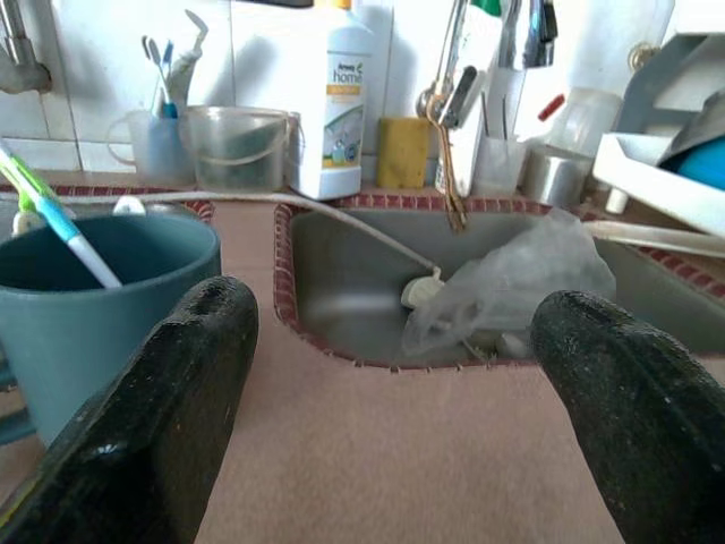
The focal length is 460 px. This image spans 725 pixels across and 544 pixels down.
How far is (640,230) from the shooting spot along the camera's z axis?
52.3cm

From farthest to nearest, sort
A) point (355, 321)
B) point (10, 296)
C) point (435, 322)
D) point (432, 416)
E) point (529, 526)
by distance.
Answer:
point (355, 321), point (435, 322), point (432, 416), point (529, 526), point (10, 296)

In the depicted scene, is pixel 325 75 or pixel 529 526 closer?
pixel 529 526

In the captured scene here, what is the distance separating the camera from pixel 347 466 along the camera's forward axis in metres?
0.209

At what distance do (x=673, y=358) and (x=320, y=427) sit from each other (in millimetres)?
186

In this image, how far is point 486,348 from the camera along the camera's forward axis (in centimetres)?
53.5

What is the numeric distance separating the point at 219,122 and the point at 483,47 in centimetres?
32.0

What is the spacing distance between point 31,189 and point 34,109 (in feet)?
1.521

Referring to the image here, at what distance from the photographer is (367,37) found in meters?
0.494

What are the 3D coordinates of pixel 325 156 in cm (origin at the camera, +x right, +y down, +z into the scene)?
(-4.6, -12.9, 52.2)

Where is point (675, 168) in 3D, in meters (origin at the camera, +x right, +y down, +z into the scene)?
(0.409, -0.134, 0.594)

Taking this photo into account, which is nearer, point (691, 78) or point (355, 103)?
point (355, 103)

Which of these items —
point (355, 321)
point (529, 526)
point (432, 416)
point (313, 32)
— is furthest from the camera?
point (355, 321)

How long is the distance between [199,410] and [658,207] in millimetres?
565

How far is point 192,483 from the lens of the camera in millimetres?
68

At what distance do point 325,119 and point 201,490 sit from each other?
47.6cm

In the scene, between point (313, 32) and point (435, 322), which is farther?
point (435, 322)

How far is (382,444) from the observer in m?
0.222

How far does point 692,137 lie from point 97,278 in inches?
24.69

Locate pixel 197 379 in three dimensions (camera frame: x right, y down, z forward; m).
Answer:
(-0.025, 0.016, 0.067)

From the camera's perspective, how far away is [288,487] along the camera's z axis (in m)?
0.196

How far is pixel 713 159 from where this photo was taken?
55.1 cm

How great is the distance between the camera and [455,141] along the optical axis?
0.583 metres
